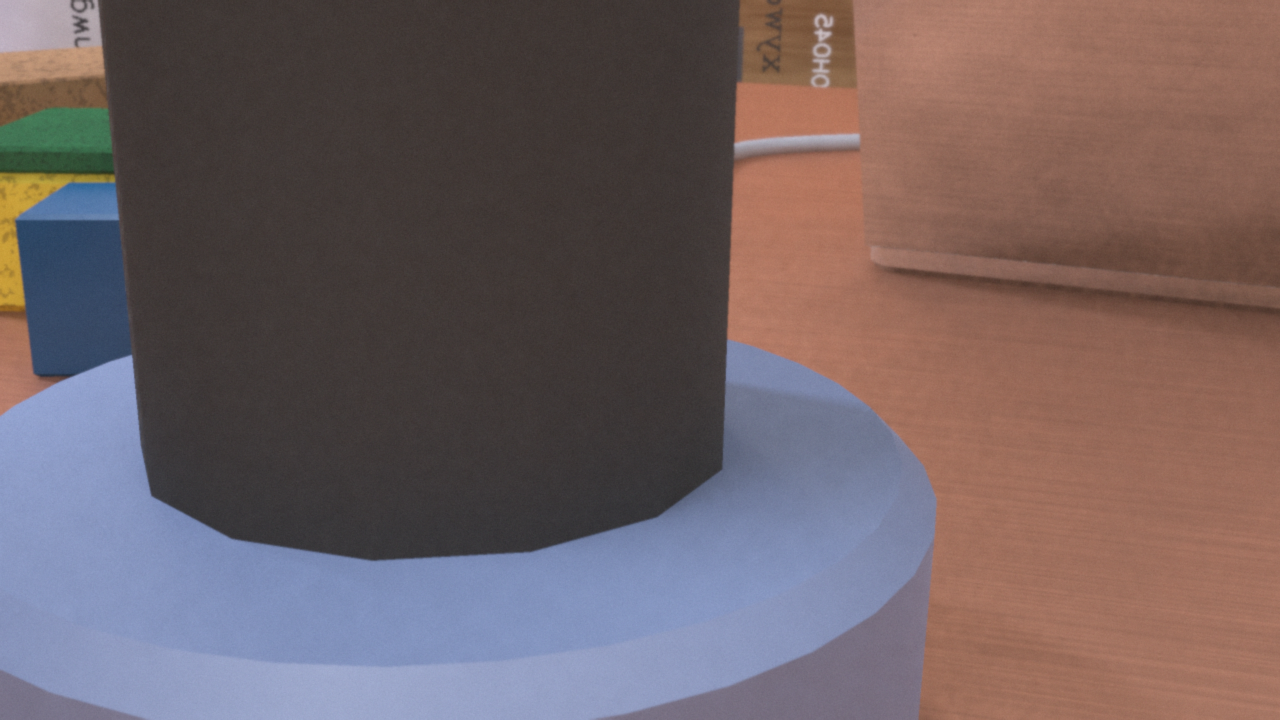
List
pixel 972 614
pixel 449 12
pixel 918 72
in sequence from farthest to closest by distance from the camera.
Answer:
pixel 918 72
pixel 972 614
pixel 449 12

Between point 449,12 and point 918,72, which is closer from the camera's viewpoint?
point 449,12

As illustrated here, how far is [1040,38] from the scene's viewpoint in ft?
1.04

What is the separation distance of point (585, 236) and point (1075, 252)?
25.0cm

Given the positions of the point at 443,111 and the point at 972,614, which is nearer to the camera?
the point at 443,111

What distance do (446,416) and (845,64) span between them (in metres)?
0.68

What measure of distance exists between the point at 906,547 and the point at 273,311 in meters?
0.06

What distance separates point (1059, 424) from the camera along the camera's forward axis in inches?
10.57

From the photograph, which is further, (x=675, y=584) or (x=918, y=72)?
(x=918, y=72)

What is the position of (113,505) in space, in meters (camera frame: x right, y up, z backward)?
(-0.052, -0.014, -0.142)

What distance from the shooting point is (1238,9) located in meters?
0.30

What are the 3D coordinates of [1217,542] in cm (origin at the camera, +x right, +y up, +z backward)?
(8.8, -2.8, -22.1)

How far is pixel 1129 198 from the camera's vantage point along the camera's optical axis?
1.101ft

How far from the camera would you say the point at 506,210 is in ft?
0.40

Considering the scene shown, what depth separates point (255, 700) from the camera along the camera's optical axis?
0.369 feet

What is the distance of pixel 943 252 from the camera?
364mm

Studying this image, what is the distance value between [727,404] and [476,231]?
0.188ft

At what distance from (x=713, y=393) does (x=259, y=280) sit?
48 millimetres

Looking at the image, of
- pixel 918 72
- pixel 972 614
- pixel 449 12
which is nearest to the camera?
pixel 449 12

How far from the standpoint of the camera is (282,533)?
133mm

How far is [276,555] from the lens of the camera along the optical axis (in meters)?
0.13

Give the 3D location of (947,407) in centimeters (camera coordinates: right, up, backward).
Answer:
(5.9, -0.9, -27.6)

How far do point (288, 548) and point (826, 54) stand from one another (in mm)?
682
